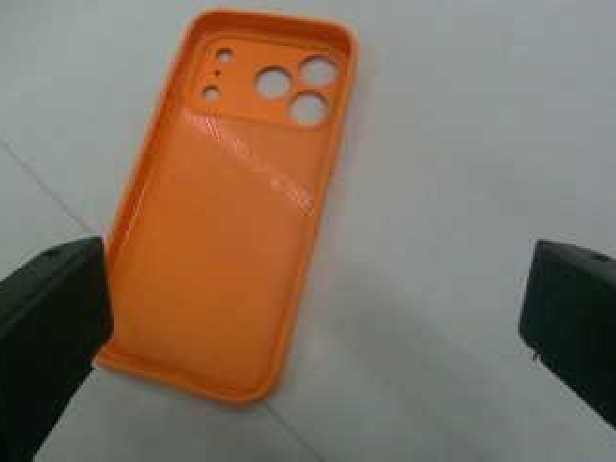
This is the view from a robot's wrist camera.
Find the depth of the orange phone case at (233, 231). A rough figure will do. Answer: 6 inches.
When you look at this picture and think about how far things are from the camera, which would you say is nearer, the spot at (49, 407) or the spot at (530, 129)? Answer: The spot at (49, 407).
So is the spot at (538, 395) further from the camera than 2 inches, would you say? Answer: Yes.
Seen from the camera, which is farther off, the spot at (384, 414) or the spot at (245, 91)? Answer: The spot at (245, 91).
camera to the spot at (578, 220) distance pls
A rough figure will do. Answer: 6 inches.
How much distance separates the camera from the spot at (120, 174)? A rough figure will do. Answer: 7 inches.
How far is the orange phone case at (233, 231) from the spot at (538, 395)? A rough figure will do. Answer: 5 inches.
